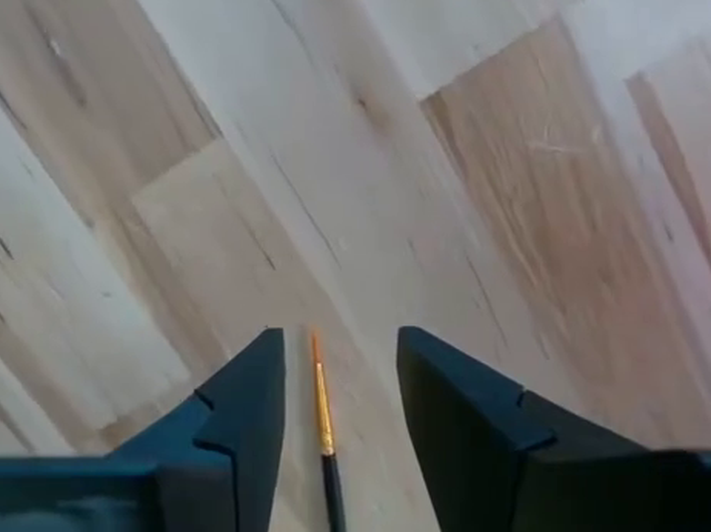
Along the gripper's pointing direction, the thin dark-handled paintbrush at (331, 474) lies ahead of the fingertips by 0.7 inches.
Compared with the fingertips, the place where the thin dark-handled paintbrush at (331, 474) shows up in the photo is lower.
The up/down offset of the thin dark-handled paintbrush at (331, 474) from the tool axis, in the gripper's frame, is 2.1 inches down.
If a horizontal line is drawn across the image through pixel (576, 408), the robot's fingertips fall above it.
